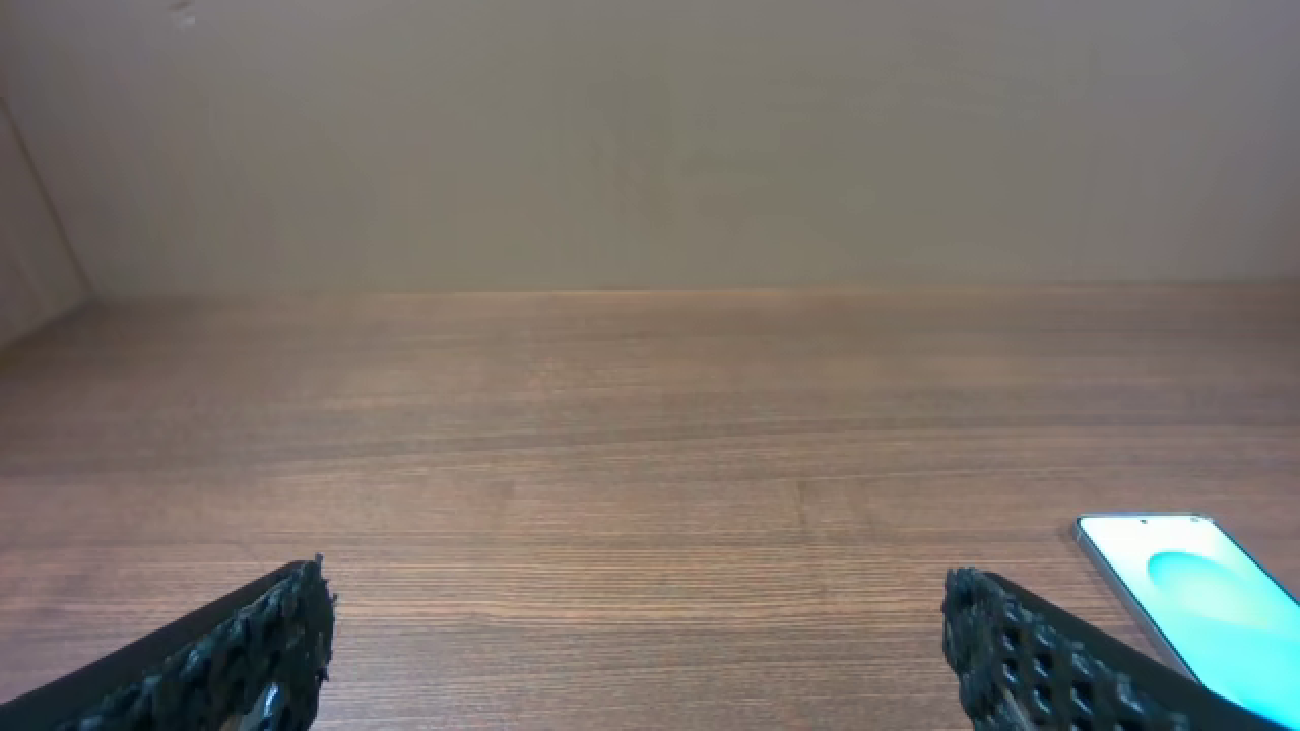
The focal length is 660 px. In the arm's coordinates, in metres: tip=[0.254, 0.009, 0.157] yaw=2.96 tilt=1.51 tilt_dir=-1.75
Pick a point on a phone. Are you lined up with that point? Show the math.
Phone: at (1215, 610)
Going straight down, the gripper lands: below the picture
Offset right in the picture: about 0.250 m
Offset up in the picture: about 0.134 m
Picture right, in the arm's axes = (cos(yaw), sin(yaw)) = (cos(2.96), sin(2.96)) = (-0.984, 0.181)
Picture up, in the arm's axes = (-sin(yaw), cos(yaw)) = (-0.181, -0.984)
Move = offset right * picture right + offset up * picture up = 0.250 * (-0.984, 0.181) + 0.134 * (-0.181, -0.984) = (-0.270, -0.087) m
New position = tip + move = (0.254, 0.009) + (-0.270, -0.087) = (-0.016, -0.078) m
Length of the move = sqrt((-0.270)^2 + (-0.087)^2) = 0.284 m
Lined up (within 0.02 m)? 0.284 >= 0.02, so no
